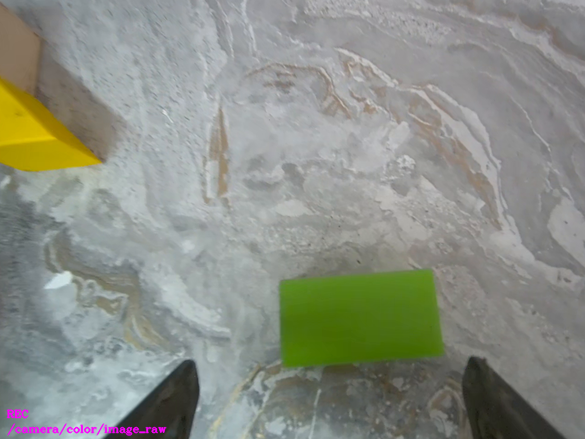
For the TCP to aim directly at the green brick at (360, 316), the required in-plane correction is 0.010 m right and 0.000 m up.
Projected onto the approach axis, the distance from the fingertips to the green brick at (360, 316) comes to 0.023 m.
